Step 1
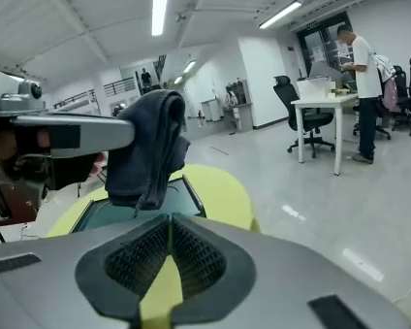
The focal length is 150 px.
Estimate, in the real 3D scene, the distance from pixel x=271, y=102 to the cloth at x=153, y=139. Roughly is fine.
4.4 m
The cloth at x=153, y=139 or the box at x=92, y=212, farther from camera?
The box
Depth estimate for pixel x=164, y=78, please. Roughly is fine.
4.2 m
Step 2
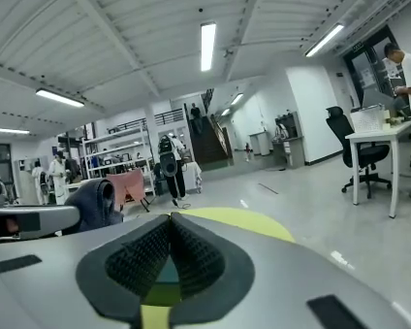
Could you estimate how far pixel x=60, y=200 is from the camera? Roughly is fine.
2.3 m
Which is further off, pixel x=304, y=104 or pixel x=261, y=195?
Pixel x=304, y=104
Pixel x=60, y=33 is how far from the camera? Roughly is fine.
0.9 m
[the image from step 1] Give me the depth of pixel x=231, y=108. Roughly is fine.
3.8 m
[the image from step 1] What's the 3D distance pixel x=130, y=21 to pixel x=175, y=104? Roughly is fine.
3.1 m
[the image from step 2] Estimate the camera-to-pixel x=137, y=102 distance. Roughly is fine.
3.7 m
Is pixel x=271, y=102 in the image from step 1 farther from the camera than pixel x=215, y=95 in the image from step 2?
No
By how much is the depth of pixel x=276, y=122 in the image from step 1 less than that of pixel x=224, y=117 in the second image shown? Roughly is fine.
0.9 m
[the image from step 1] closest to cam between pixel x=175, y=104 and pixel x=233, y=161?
Pixel x=175, y=104
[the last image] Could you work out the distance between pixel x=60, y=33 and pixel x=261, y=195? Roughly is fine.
4.0 m
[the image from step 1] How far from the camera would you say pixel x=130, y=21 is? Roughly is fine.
1.6 m
